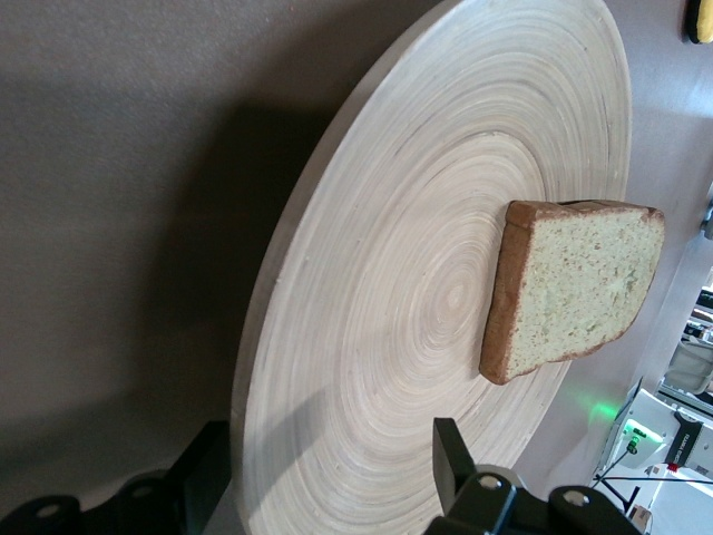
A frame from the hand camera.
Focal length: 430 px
Euclidean distance the plate @ <412, 279> to the point at <694, 35> = 42.6 centimetres
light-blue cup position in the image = not in view
bread pixel = <574, 283>
